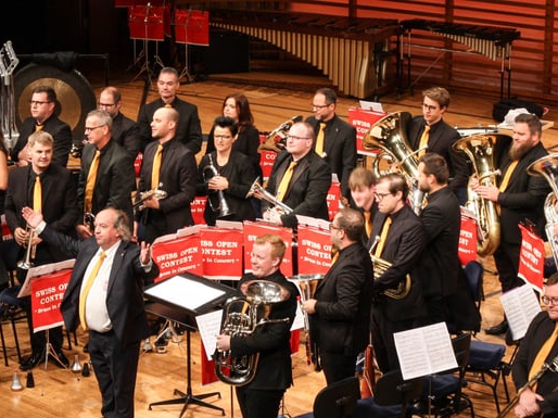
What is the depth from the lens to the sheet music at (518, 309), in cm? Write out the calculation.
Opposite edges: (509, 290), (522, 338)
True span parallel to the image plane: about 29.1 cm
Span in the image = sqrt((522 - 509)^2 + (338 - 290)^2) = 50 px
Focal length: about 1250 px
Distance from the camera = focal length * true span / span in the image = 1250 * 29.1 / 50 = 727.5 cm
